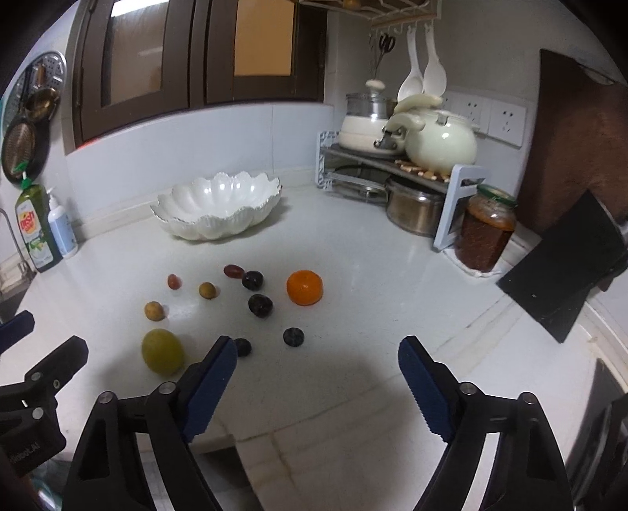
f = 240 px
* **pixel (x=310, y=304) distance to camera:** 294 millimetres
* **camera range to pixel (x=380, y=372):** 225 millimetres
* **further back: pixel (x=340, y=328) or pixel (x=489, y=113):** pixel (x=489, y=113)
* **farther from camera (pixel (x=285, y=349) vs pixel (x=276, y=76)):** pixel (x=276, y=76)
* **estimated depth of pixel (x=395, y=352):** 245 millimetres
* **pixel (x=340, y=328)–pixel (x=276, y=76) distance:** 677 millimetres
